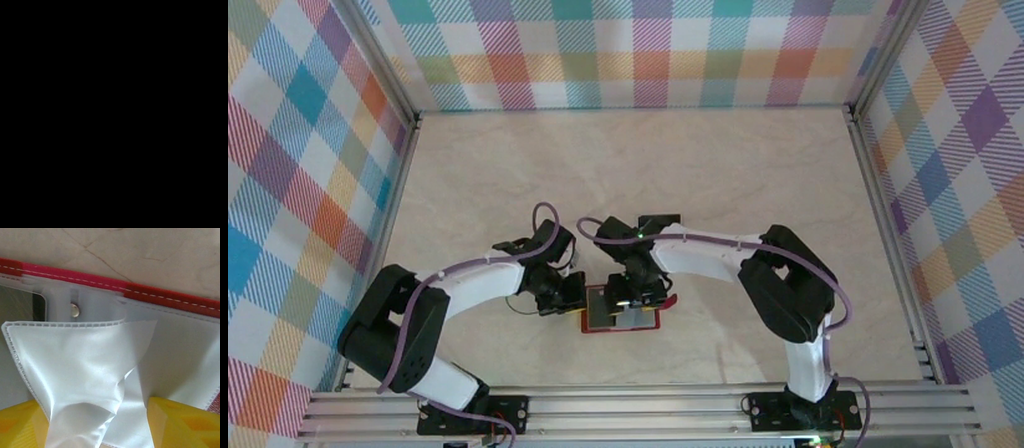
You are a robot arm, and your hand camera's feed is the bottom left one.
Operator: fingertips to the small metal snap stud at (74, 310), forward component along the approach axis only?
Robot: Approx. 0.6 centimetres.
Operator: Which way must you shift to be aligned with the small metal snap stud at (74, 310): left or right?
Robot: Left, judging by the image.
